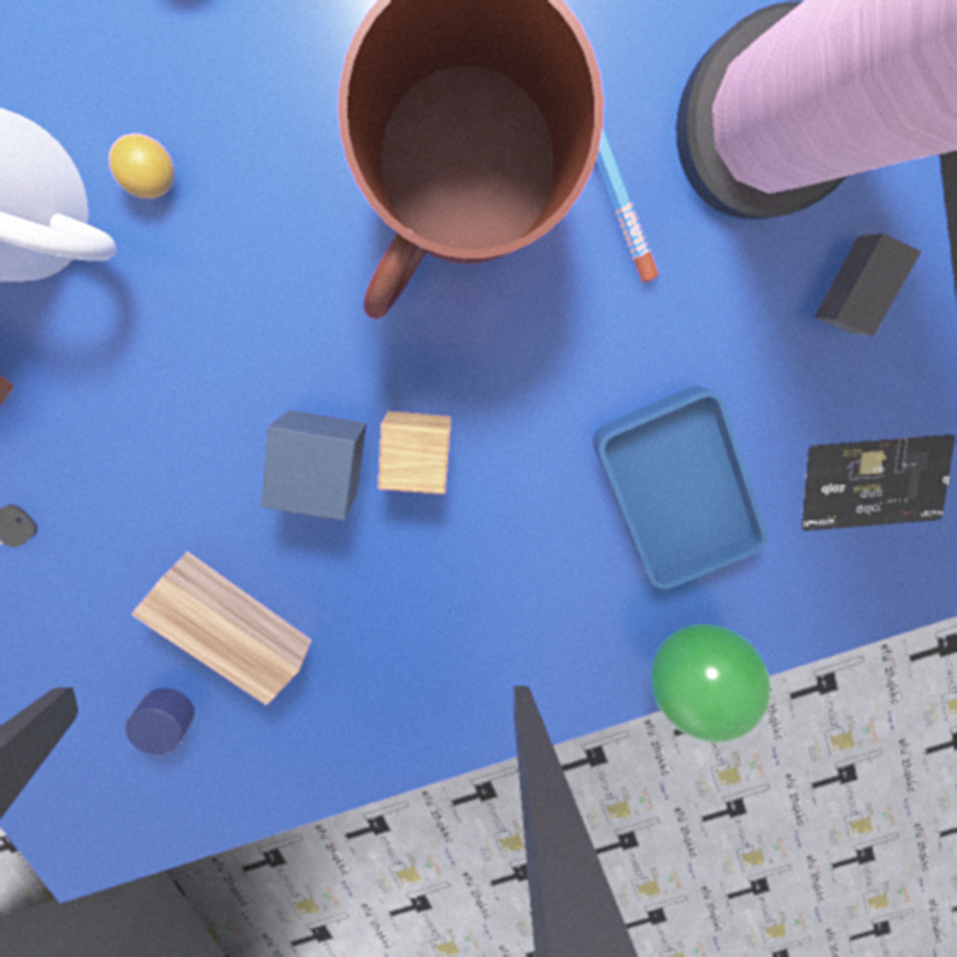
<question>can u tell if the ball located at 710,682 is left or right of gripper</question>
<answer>right</answer>
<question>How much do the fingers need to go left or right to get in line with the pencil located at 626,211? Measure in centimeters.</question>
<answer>right: 11.9 cm</answer>
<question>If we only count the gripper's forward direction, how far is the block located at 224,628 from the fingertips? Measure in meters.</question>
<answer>0.189 m</answer>
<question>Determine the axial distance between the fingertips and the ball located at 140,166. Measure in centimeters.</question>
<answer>19.8 cm</answer>
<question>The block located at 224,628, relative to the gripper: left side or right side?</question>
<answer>left</answer>
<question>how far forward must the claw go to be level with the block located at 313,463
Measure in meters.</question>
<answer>0.180 m</answer>
